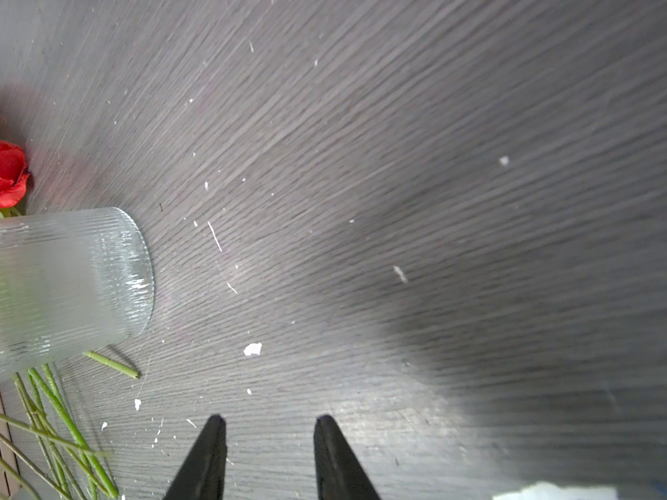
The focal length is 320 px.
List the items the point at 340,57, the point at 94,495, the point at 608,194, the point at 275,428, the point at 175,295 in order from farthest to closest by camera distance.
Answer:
1. the point at 94,495
2. the point at 175,295
3. the point at 275,428
4. the point at 340,57
5. the point at 608,194

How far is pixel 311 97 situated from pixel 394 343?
8.9cm

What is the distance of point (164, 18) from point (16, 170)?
9.50 inches

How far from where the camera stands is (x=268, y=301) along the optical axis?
5.59 inches

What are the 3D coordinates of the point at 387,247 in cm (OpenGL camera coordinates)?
(1.7, 0.1, -11.4)

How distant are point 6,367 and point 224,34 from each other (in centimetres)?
18.2

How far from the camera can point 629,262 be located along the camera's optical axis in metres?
0.088

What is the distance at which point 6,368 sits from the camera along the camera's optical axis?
13.0 centimetres

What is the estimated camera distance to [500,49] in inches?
3.66

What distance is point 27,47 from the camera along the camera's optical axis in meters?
0.233

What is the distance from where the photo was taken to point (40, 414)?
30.0cm

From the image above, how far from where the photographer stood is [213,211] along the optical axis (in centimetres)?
15.2

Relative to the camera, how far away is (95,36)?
0.595 feet

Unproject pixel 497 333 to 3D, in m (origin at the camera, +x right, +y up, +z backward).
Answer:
(0.046, -0.023, -0.103)

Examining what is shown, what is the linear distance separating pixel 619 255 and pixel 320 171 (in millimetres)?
84

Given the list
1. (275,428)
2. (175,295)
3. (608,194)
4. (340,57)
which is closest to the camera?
(608,194)

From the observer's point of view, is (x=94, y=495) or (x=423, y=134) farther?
(x=94, y=495)

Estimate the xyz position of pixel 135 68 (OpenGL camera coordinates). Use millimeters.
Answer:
(-114, 99, -166)

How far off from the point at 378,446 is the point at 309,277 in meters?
0.065

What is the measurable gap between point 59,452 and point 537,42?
1.647 feet

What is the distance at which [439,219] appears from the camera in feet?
0.346

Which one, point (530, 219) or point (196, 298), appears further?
point (196, 298)

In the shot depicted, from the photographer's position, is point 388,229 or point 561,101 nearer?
point 561,101
